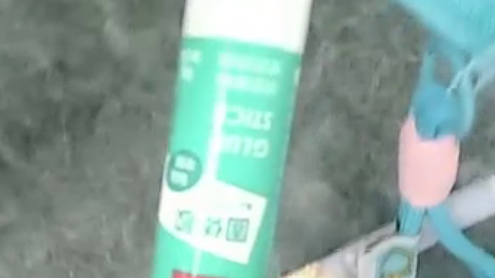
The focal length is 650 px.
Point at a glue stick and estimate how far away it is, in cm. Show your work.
Location: (225, 191)
Endpoints: (159, 207), (275, 223)
Size in the image = sqrt((275 - 159)**2 + (223 - 207)**2) = 117 px
True size ~ 2.1 cm
Depth = focal length * true size / size in the image = 650 * 2.1 / 117 = 11.7 cm
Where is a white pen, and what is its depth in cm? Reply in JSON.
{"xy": [472, 204], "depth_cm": 21.7}
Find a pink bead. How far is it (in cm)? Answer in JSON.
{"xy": [432, 165], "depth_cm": 18.9}
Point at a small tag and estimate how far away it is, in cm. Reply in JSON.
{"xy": [387, 275], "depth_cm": 21.9}
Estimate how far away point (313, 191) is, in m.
0.218
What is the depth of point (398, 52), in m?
0.212
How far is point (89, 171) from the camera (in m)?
0.210
